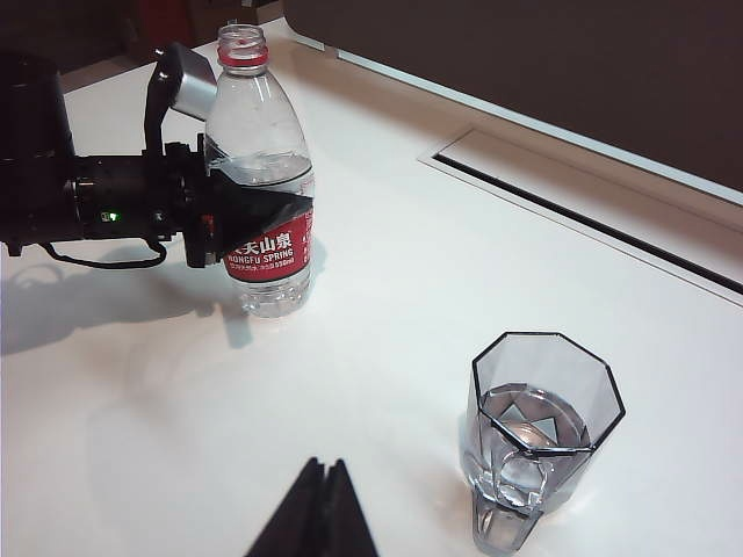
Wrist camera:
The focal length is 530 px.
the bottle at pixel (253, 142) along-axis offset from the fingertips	11.0 inches.
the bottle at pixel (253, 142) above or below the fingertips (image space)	Above.
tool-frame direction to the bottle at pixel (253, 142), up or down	Down.
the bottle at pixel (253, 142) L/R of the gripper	Left.
